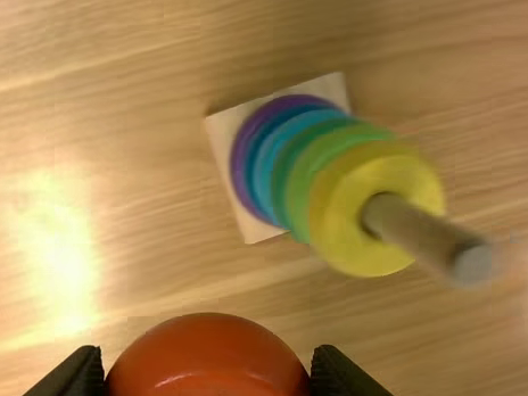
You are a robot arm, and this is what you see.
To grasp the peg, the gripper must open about 0.014 metres.
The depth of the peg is 0.124 metres.
